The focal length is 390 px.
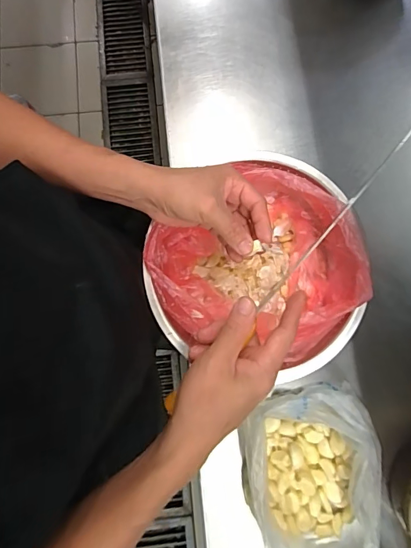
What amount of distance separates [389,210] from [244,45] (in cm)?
35.5

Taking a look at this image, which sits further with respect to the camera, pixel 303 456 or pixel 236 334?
pixel 303 456

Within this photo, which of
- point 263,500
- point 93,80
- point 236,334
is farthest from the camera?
point 93,80

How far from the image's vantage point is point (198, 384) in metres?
0.360

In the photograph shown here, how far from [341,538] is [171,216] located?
467mm

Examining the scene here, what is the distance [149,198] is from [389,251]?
40.1cm

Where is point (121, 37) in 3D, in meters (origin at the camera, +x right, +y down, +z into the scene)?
(-0.343, -0.980, 1.381)

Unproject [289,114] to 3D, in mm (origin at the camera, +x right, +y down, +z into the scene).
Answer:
(136, -270, 584)

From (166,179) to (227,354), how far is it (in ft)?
0.543

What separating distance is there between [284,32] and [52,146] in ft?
1.530

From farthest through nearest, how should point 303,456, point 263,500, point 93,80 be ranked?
1. point 93,80
2. point 303,456
3. point 263,500

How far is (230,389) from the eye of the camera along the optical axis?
35.8 cm

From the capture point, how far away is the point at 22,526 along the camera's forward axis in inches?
11.41

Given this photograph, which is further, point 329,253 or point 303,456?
point 303,456

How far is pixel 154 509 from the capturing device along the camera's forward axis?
0.364 meters

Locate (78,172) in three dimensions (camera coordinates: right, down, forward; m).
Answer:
(-0.124, -0.107, 0.364)

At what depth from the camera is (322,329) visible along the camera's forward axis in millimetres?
511

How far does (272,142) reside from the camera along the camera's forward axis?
58.9cm

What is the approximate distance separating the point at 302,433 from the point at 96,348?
0.356 m

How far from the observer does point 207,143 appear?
599mm

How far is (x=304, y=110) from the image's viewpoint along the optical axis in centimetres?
58.6

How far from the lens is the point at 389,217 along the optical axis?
59.3cm

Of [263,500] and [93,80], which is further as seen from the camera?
[93,80]
